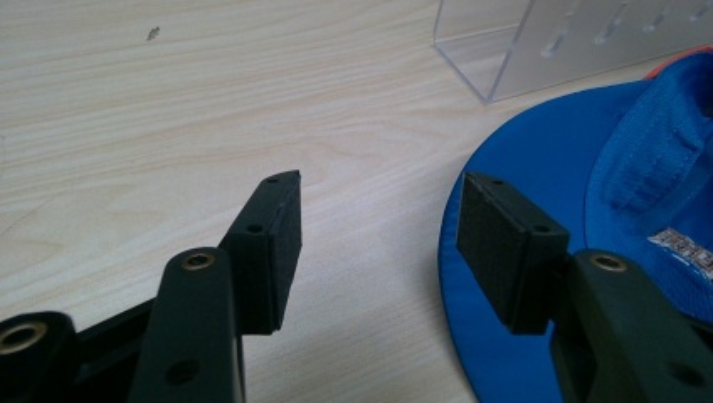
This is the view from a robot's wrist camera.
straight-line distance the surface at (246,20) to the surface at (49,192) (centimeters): 15.9
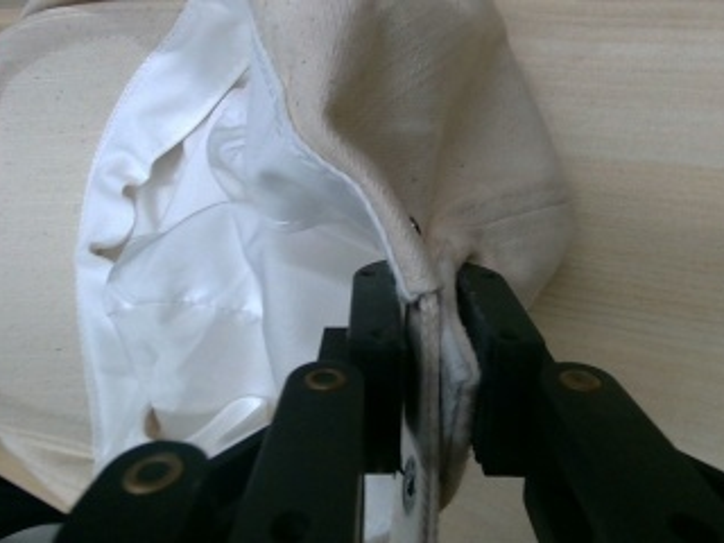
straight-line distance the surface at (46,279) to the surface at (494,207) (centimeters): 21.4
